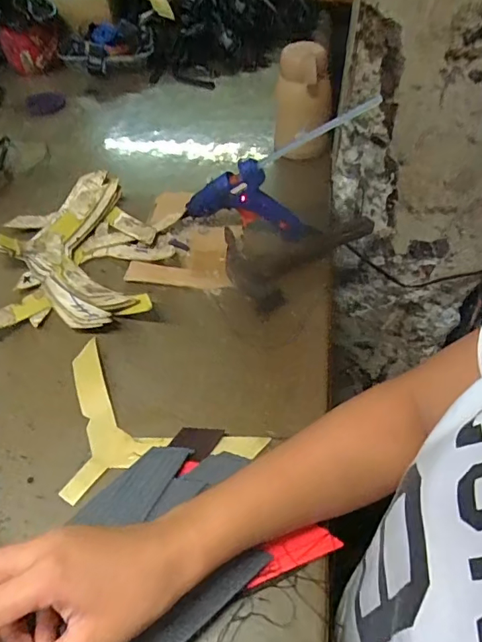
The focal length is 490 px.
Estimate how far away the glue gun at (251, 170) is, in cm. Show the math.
Opposite edges: (182, 217), (381, 96)
Real size ≈ 24.7 cm
Apparent size = sqrt((381 - 182)^2 + (217 - 96)^2) = 233 px
Depth = focal length * real size / apparent size = 490 * 24.7 / 233 = 51.9 cm
